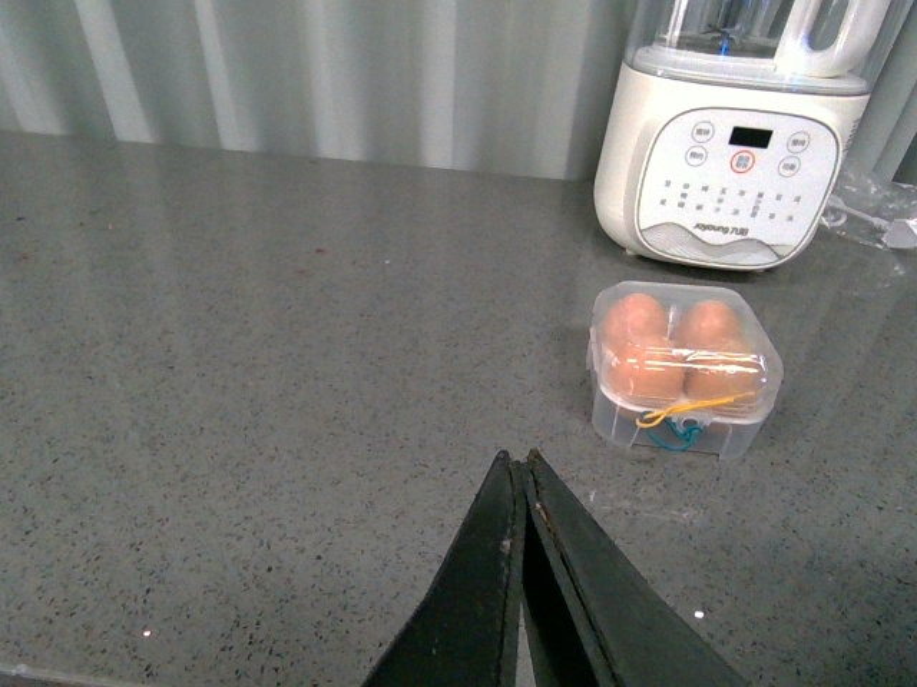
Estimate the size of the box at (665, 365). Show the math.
Physical size ≈ 10.7 cm
Edge pixels: (587, 357), (781, 379)
Size in the image = √((781 − 587)² + (379 − 357)²) = 195 px
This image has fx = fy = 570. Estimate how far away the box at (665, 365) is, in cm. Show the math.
Depth = focal length × physical size ÷ size in the image = 570 × 10.7 ÷ 195 = 31.3 cm
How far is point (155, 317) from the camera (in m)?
0.431
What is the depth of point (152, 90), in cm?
75.0
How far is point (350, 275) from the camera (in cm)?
50.4
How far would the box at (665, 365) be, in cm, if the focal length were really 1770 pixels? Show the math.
Depth = focal length × physical size ÷ size in the image = 1770 × 10.7 ÷ 195 = 97.1 cm
